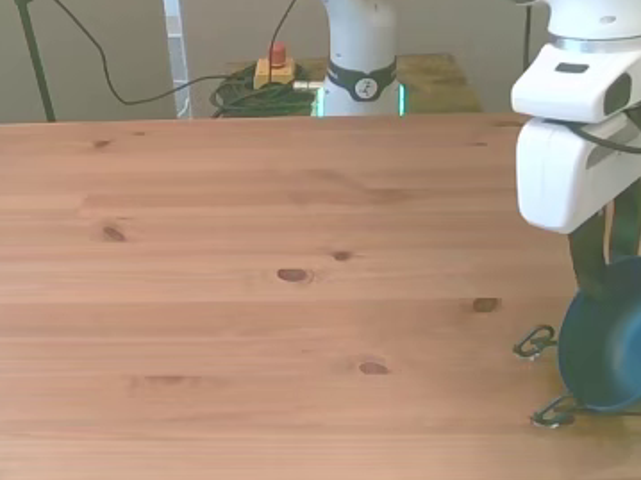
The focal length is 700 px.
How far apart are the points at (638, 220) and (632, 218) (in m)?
0.004
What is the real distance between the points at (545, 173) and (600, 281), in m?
0.132
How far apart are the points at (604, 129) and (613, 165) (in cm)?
5.2
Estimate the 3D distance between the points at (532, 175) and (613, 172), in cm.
7.2
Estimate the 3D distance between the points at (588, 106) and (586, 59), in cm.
4.8
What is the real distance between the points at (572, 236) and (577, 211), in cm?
6.6
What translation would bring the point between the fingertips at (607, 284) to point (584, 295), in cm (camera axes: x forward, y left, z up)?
-1.8, 2.8, -0.6
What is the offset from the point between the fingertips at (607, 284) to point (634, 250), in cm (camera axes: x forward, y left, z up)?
-0.3, -2.1, 2.9
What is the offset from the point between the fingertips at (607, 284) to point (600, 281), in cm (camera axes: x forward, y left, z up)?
-3.6, 2.3, 0.9
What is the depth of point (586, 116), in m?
0.453
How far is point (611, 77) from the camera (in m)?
0.458
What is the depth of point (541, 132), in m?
0.479
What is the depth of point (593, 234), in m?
0.528
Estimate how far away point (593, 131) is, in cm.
46.2
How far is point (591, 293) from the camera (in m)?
0.560
